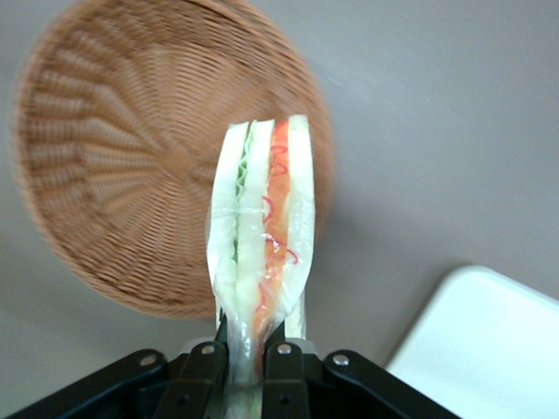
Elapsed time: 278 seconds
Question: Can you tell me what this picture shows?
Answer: A black gripper holds a plastic-wrapped sandwich above a grey surface, with a round brown wicker basket behind it and part of a white object with a rounded corner at the lower right.

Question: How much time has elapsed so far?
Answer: 278 seconds

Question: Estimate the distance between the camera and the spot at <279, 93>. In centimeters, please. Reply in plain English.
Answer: Estimated at 29.7 cm.

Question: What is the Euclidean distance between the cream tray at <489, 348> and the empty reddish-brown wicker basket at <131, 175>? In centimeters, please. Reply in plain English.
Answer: Somewhere around 41.2 cm.

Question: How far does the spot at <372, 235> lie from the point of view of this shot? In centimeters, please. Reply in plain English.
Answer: It's about 34.0 cm away.

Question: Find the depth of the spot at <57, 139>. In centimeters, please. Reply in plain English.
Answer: 32.8 cm or so.

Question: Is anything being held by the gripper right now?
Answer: Yes, the gripper's jaws are holding something.

